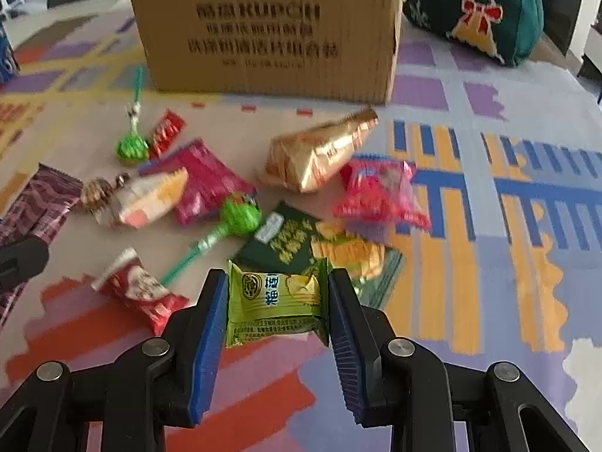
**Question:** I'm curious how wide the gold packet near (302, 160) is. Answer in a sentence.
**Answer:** The physical width of the gold packet near (302, 160) comes out to 3.5 centimeters.

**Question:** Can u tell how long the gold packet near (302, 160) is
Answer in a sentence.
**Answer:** Taking its longest dimension, the gold packet near (302, 160) measures about 7.5 centimeters.

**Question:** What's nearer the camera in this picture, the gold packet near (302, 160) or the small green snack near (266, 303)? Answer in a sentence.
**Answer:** The gold packet near (302, 160) and the small green snack near (266, 303) differ in depth, and the closer of them is the small green snack.

